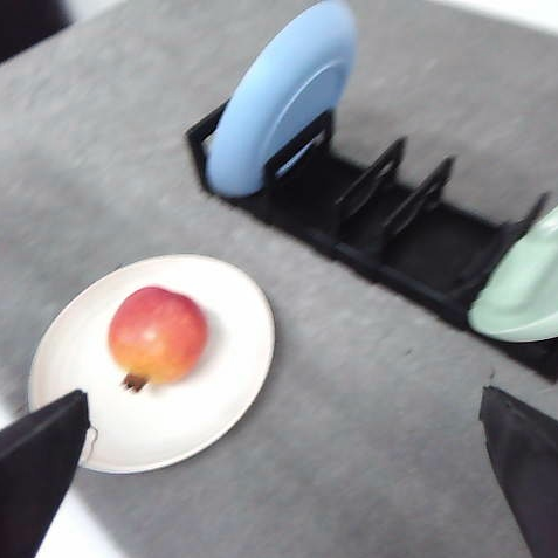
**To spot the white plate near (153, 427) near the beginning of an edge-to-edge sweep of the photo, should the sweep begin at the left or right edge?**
Left.

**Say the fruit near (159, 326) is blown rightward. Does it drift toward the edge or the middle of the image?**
The middle.

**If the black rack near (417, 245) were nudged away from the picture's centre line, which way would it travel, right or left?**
Right.

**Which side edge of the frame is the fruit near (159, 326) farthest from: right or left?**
Right.

